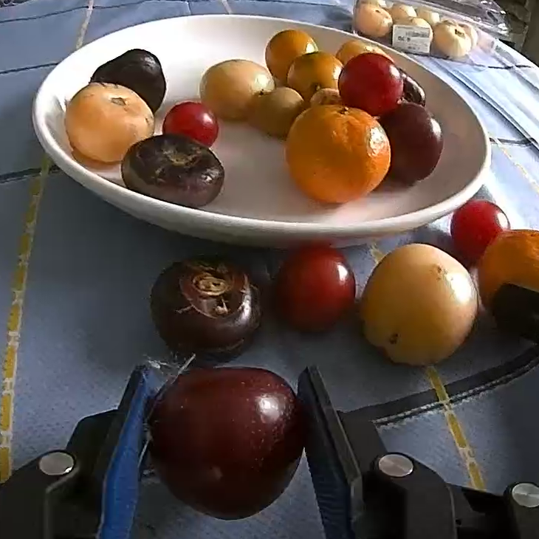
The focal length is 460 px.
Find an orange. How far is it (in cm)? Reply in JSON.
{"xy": [337, 148], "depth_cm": 18.4}
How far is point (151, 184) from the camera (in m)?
0.179
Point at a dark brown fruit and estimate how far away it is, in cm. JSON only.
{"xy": [227, 429], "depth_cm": 9.7}
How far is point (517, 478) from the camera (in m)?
0.128
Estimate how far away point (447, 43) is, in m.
0.398
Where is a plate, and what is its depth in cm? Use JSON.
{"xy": [260, 205], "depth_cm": 20.6}
